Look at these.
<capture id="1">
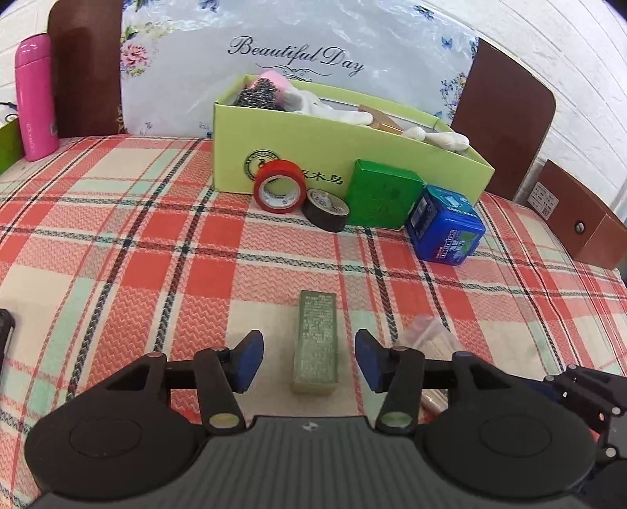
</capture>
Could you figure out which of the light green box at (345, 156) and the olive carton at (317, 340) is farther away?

the light green box

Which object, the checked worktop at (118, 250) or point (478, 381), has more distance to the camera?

the checked worktop at (118, 250)

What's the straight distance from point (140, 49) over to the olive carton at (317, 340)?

400 millimetres

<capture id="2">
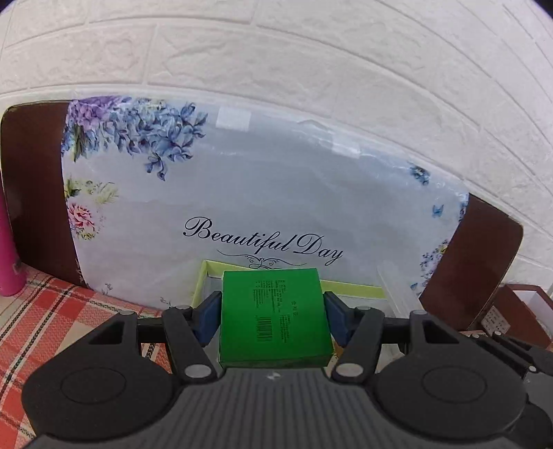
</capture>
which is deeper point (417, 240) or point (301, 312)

point (417, 240)

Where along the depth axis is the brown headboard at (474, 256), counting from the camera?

295 millimetres

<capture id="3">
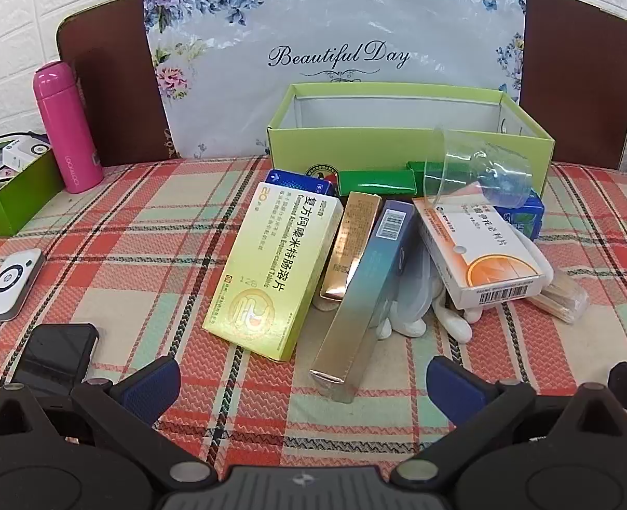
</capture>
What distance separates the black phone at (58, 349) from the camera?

253 millimetres

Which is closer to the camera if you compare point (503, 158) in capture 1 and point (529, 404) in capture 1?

point (529, 404) in capture 1

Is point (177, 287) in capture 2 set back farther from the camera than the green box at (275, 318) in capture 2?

yes

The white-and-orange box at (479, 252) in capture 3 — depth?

244 millimetres

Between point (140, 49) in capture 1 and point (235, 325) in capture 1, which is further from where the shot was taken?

point (140, 49) in capture 1

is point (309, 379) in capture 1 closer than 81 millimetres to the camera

no

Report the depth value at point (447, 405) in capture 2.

39 millimetres

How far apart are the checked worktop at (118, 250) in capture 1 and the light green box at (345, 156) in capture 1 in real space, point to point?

202 millimetres

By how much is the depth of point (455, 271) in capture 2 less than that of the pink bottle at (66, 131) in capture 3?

127 millimetres

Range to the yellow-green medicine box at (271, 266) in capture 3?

261 millimetres

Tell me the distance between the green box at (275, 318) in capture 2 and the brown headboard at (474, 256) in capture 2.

344 millimetres

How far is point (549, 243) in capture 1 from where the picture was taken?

360 millimetres

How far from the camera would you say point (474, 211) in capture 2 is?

259 millimetres

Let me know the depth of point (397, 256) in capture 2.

282 millimetres

